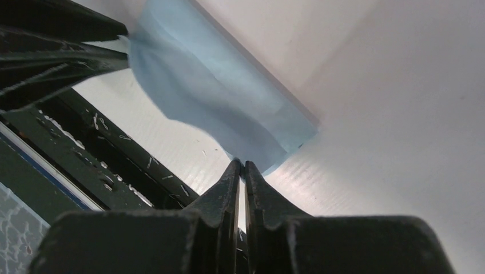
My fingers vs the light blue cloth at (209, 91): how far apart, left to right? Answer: 2.2 cm to the left
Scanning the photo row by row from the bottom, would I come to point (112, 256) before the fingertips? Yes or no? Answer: yes
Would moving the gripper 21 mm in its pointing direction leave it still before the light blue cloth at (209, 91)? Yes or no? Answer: yes
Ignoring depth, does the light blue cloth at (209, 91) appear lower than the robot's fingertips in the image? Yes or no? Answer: no
